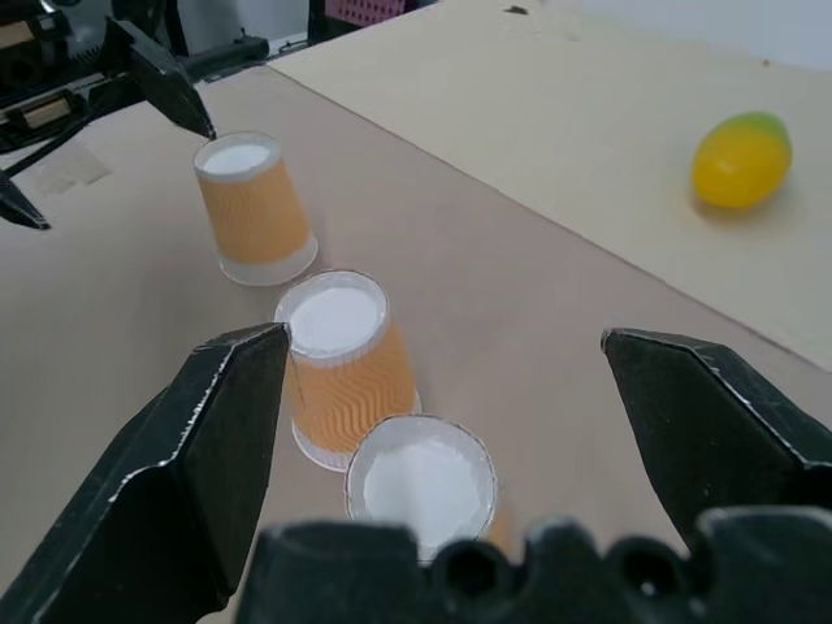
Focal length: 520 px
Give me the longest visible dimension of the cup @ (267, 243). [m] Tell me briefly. Roughly 0.102 m.
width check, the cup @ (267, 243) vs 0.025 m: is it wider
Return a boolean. true
